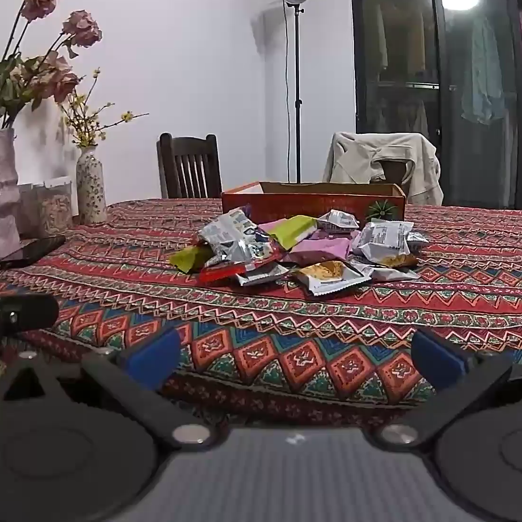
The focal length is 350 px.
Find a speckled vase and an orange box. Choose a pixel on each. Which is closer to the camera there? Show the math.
Speckled vase: pixel (91, 196), depth ≈ 71.3 cm
Orange box: pixel (271, 200), depth ≈ 59.9 cm
Compare the depths: 59.9 < 71.3
Closer to the camera: orange box
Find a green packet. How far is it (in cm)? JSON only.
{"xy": [194, 256], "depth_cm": 42.8}
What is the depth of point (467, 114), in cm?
212.6
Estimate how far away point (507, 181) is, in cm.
215.6
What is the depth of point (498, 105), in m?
2.057
